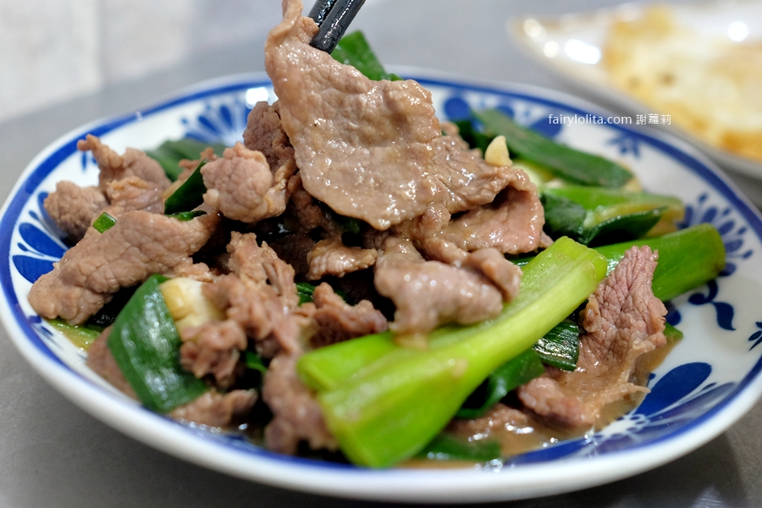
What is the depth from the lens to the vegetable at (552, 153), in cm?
27.1
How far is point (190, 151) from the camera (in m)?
0.241
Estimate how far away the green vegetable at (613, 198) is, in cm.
23.9
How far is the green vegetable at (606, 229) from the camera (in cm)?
22.6
